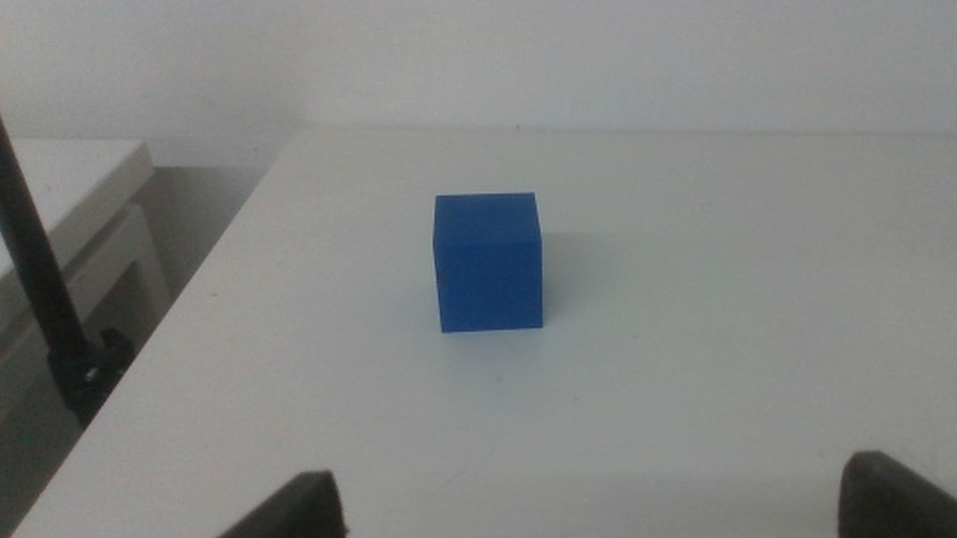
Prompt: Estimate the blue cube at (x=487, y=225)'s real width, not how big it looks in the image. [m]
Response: 0.049 m.

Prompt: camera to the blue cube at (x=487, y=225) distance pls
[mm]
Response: 385 mm.

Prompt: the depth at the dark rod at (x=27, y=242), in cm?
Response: 41.9 cm.

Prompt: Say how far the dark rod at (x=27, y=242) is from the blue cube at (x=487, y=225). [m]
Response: 0.242 m.

